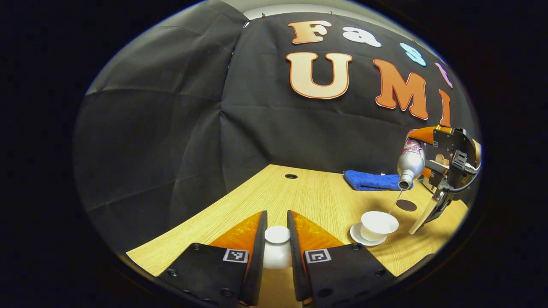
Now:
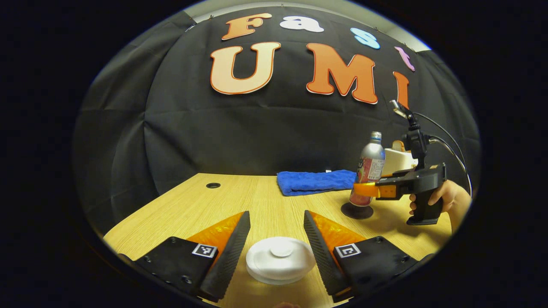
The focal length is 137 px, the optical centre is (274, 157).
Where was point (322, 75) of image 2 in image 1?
[387, 90]
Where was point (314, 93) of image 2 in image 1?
[381, 106]
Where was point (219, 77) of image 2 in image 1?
[298, 80]
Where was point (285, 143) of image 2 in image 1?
[354, 146]
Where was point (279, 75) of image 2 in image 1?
[352, 85]
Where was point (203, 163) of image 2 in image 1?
[277, 155]
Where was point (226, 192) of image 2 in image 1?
[306, 183]
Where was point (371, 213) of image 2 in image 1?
[415, 208]
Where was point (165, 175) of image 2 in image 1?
[236, 164]
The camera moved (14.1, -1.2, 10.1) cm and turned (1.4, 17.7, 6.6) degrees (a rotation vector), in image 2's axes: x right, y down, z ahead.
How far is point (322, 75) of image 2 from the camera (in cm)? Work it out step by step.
Match in image 1: (387, 90)
Lens distortion: too large to triangulate
Depth by eye ~ 44.6 cm
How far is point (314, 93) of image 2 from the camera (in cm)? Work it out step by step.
Match in image 1: (381, 106)
Lens distortion: too large to triangulate
Depth by eye ~ 48.9 cm
